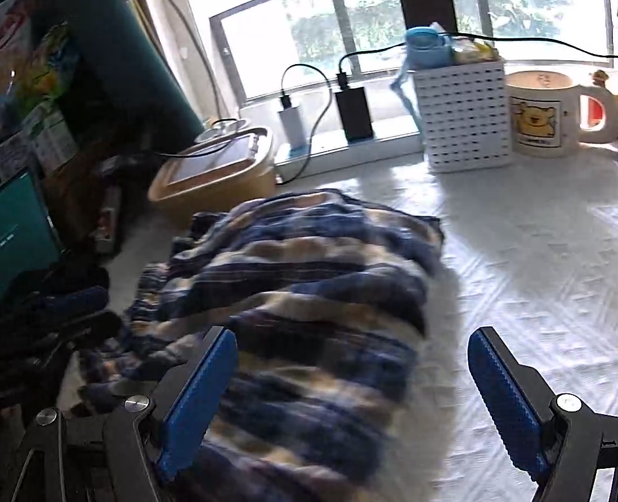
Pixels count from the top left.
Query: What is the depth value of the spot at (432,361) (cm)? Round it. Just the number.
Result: 18
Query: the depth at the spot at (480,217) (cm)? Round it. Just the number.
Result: 26
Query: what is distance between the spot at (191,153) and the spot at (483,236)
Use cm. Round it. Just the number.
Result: 37
